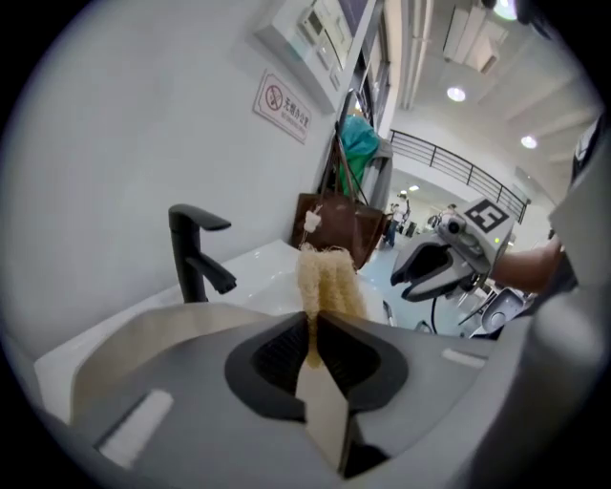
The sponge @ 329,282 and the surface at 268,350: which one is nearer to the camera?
the surface at 268,350

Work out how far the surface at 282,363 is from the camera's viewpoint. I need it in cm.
~7.1 cm

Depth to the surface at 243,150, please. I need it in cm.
~27.8 cm

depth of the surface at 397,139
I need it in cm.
~366.7 cm

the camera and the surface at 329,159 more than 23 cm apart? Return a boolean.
true

